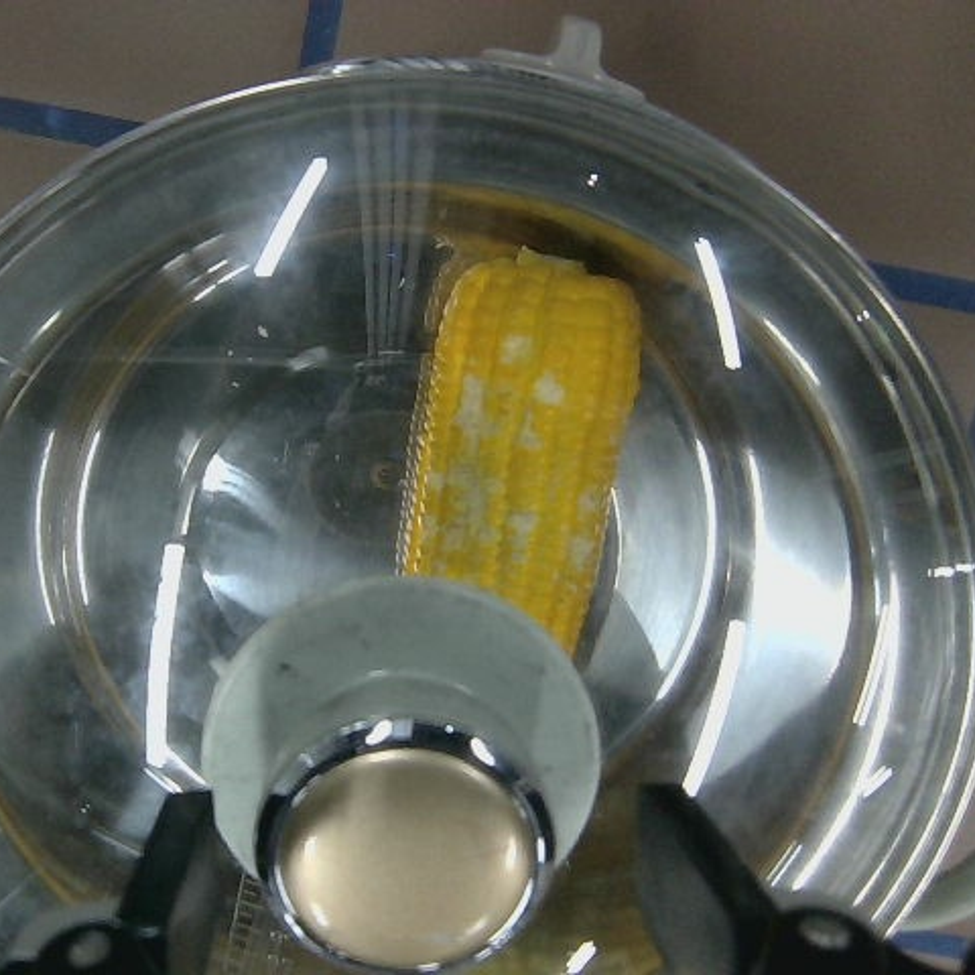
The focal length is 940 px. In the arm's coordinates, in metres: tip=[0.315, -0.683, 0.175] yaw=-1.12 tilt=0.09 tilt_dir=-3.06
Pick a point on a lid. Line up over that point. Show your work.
Lid: pixel (131, 441)
Where the gripper would land: (425, 834)
Error right in the picture ≈ -0.077 m
Error up in the picture ≈ 0.054 m
Picture right, in the arm's axes = (cos(yaw), sin(yaw)) = (cos(-1.12), sin(-1.12)) = (0.436, -0.900)
Picture up, in the arm's axes = (-sin(yaw), cos(yaw)) = (0.900, 0.436)
Move = error right * picture right + error up * picture up = -0.077 * (0.436, -0.900) + 0.054 * (0.900, 0.436) = (0.015, 0.093) m
New position = tip + move = (0.315, -0.683) + (0.015, 0.093) = (0.330, -0.590) m
Length of the move = sqrt(0.015^2 + 0.093^2) = 0.094 m
Lined up before the move (within 0.02 m)? 0.094 >= 0.02, so no
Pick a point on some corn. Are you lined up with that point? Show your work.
Corn: pixel (533, 374)
Where the gripper would land: (425, 834)
Error right in the picture ≈ 0.028 m
Error up in the picture ≈ 0.073 m
Picture right, in the arm's axes = (cos(yaw), sin(yaw)) = (cos(-1.12), sin(-1.12)) = (0.436, -0.900)
Picture up, in the arm's axes = (-sin(yaw), cos(yaw)) = (0.900, 0.436)
Move = error right * picture right + error up * picture up = 0.028 * (0.436, -0.900) + 0.073 * (0.900, 0.436) = (0.078, 0.007) m
New position = tip + move = (0.315, -0.683) + (0.078, 0.007) = (0.393, -0.676) m
Length of the move = sqrt(0.078^2 + 0.007^2) = 0.078 m
Lined up (within 0.02 m)? 0.078 >= 0.02, so no
